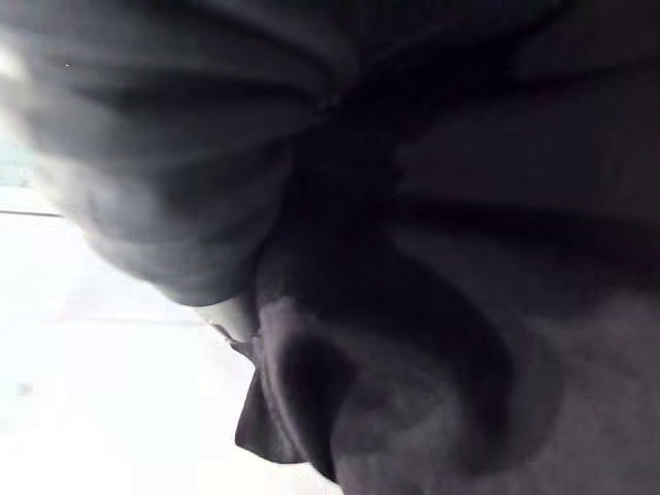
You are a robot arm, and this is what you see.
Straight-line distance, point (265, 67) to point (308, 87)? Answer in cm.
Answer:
1.1 cm.
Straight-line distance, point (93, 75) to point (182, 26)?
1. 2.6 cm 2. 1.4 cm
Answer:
1
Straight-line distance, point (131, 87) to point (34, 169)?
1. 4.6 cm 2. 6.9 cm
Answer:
1
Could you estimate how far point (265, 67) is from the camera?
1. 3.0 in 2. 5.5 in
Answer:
1
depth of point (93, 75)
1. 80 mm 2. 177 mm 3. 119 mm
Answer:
1
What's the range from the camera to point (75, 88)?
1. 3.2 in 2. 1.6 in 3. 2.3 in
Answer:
1
